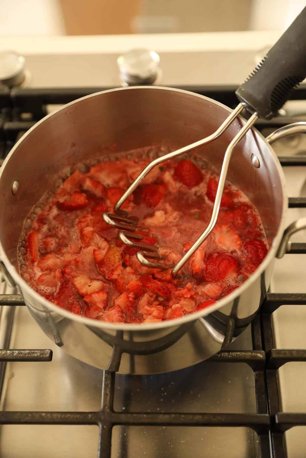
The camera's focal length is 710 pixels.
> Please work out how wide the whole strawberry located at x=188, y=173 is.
0.026 m
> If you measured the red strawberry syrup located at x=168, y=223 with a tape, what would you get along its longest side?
0.204 m
